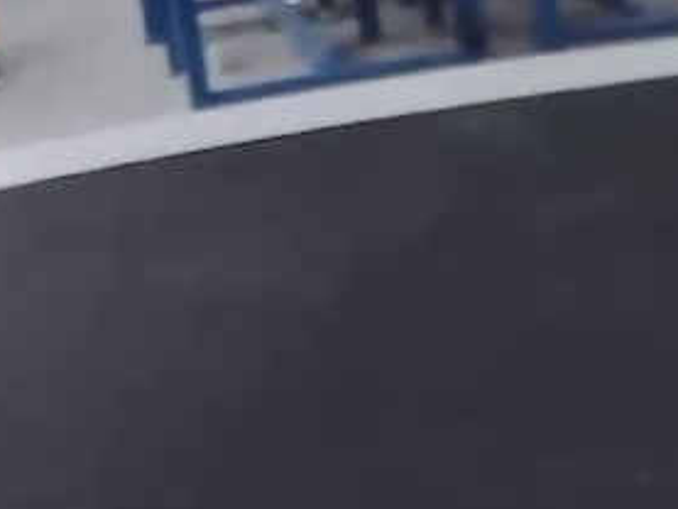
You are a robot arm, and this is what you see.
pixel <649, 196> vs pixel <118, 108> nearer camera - pixel <649, 196>
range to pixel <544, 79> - 1.056 meters
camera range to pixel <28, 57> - 4.818 meters
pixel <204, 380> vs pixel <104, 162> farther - pixel <104, 162>
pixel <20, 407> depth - 0.625 meters
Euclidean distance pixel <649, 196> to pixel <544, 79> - 0.290 meters
